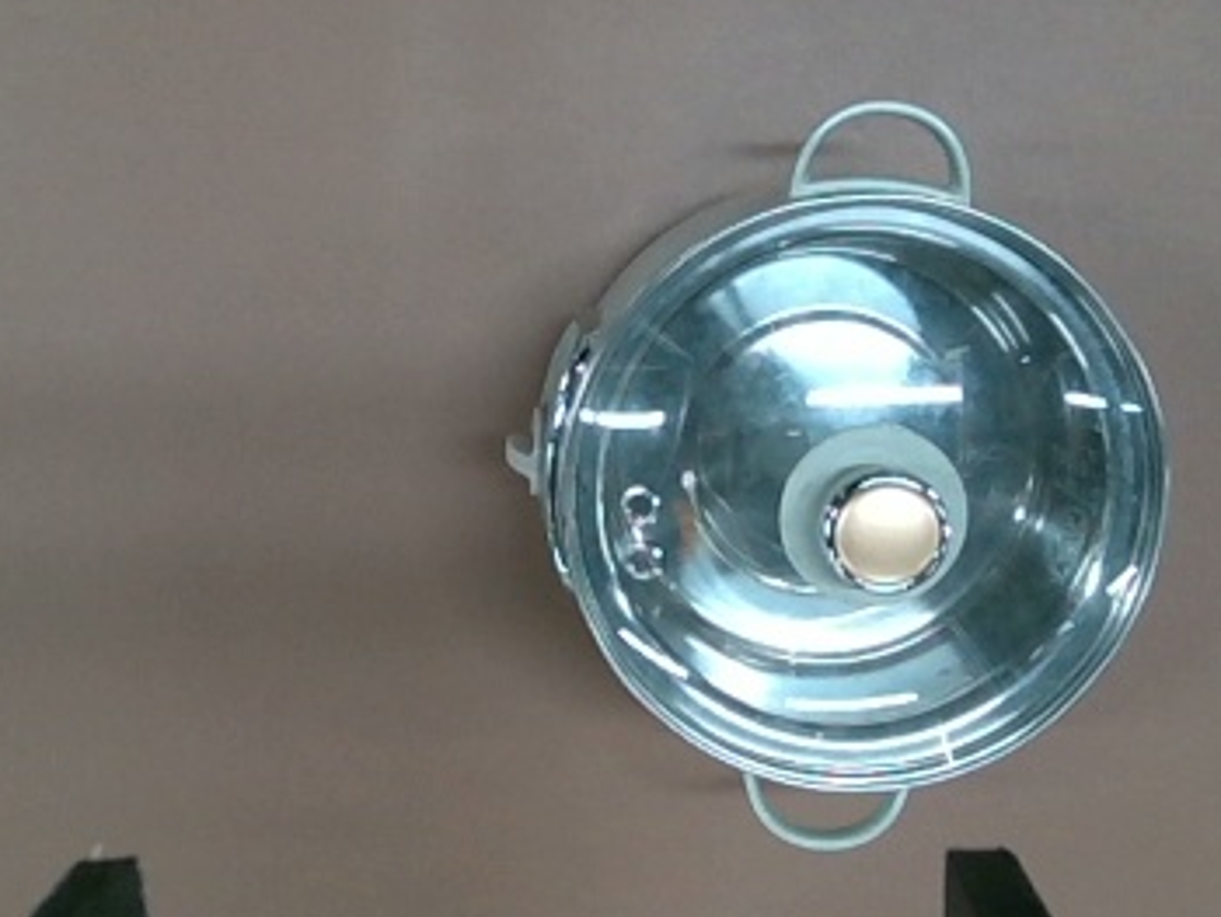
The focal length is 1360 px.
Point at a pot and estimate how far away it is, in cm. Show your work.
Pixel: (842, 458)
Edge pixels: (624, 683), (1082, 279)
Span in pixels = sqrt((1082 - 624)^2 + (683 - 279)^2) = 611 px
True span: about 24.0 cm
Depth = focal length * true span / span in pixels = 1360 * 24.0 / 611 = 53.4 cm
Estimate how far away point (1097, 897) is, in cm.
69.4
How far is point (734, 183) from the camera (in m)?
0.648
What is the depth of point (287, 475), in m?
0.664
